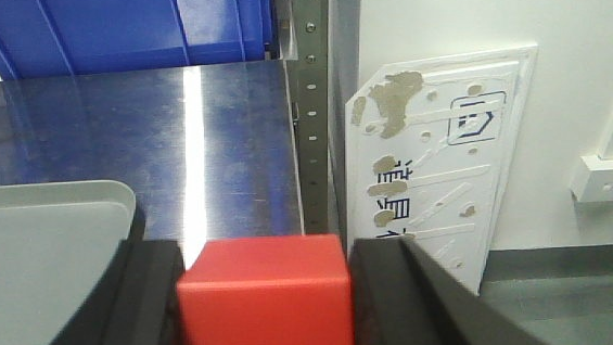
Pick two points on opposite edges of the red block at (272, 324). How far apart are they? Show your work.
Actual size ≈ 3.2 cm
Edge pixels: (182, 330), (353, 319)
Size in pixels = √((353 - 182)² + (330 - 319)²) = 171 px
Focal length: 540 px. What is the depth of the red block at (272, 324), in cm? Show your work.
Distance = focal length · actual size / size in pixels = 540 · 3.2 / 171 = 10.1 cm
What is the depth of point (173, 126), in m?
0.505
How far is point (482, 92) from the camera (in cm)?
87.9
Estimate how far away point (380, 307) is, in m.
0.093
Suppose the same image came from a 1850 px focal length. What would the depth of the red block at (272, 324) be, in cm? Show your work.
Distance = focal length · actual size / size in pixels = 1850 · 3.2 / 171 = 34.6 cm
